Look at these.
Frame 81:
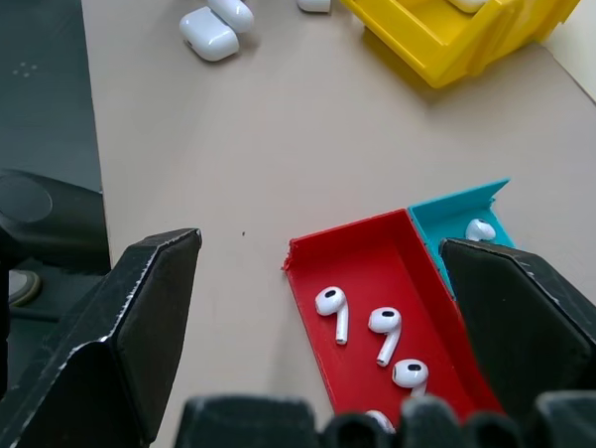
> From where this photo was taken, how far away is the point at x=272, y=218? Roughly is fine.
25 cm
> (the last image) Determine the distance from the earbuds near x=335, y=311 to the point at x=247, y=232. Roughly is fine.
7 cm
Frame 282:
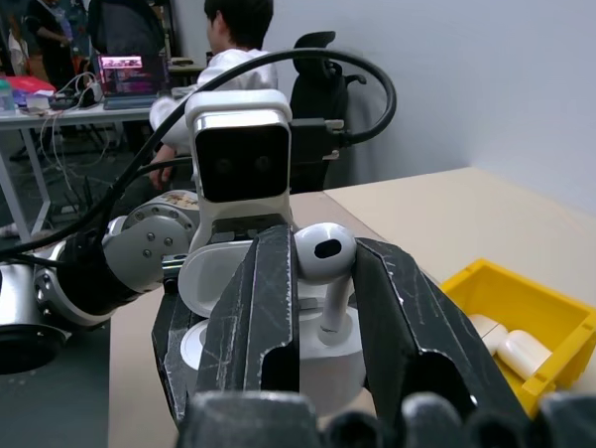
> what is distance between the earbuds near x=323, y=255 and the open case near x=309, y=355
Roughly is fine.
3 cm
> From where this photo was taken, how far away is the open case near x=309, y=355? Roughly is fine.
11 cm
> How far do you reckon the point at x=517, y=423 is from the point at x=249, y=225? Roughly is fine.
15 cm
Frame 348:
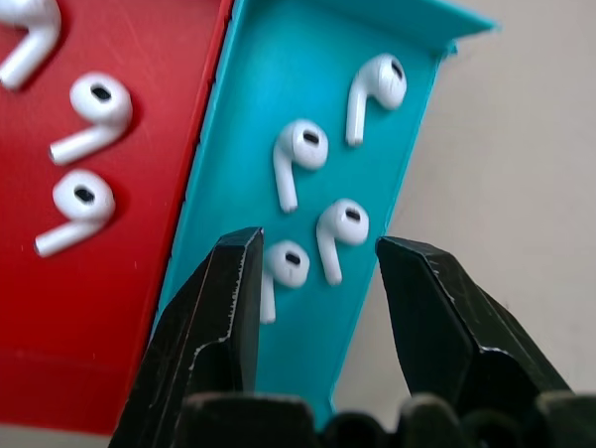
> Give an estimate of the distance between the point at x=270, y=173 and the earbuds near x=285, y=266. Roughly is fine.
3 cm
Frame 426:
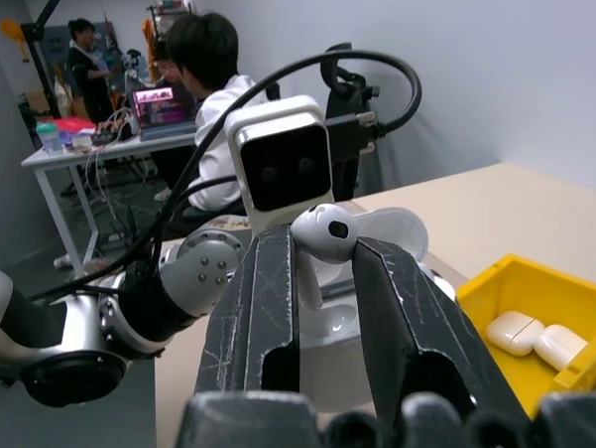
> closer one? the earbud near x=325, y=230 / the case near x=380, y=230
the earbud
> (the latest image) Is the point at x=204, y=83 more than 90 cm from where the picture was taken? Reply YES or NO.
YES
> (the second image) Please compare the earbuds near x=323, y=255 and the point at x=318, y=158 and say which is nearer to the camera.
the earbuds near x=323, y=255
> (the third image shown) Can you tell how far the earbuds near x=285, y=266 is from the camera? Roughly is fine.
13 cm
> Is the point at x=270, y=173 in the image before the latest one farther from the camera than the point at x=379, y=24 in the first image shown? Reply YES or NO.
NO
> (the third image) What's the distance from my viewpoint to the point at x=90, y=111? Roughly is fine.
11 cm
